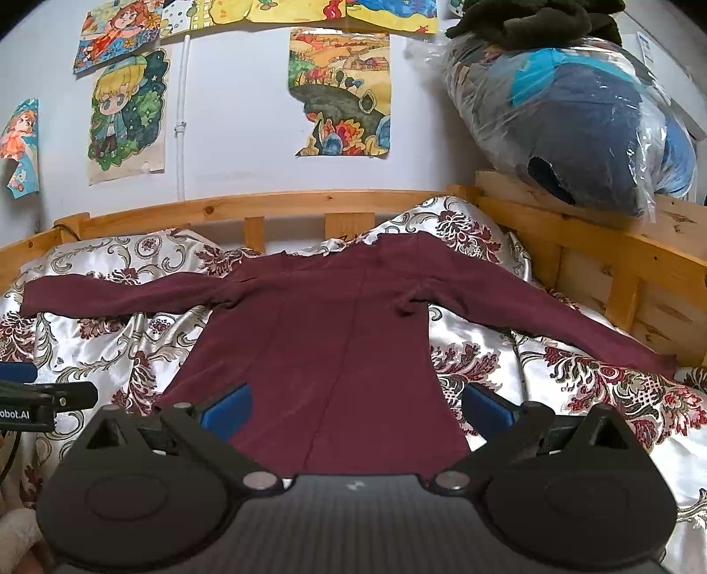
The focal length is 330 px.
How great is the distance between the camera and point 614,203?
11.96 inches

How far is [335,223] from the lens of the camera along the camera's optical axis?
74.9 cm

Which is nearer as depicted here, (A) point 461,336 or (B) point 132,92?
(A) point 461,336

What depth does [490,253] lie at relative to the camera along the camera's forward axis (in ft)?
1.870

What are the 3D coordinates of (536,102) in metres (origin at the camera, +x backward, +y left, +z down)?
(-0.390, -0.288, -0.326)

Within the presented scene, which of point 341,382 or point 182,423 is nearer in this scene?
point 182,423

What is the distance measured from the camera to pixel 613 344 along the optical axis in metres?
0.325

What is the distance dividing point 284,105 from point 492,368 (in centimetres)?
73.8

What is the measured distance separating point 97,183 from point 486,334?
985 mm

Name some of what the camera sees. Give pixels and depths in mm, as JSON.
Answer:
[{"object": "floral satin bedspread", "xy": [574, 388], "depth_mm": 262}, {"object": "wooden bed rail", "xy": [618, 256], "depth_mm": 360}]

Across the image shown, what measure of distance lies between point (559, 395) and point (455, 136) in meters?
0.752

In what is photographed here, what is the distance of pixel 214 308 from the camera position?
530mm

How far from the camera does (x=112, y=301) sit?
0.452 meters

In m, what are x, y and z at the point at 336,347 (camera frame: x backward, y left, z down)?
(-0.454, 0.028, 0.057)

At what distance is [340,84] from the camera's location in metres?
0.683

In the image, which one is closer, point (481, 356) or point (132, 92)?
point (481, 356)

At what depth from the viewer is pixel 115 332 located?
44.5cm

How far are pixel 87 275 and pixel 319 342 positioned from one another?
47.1cm
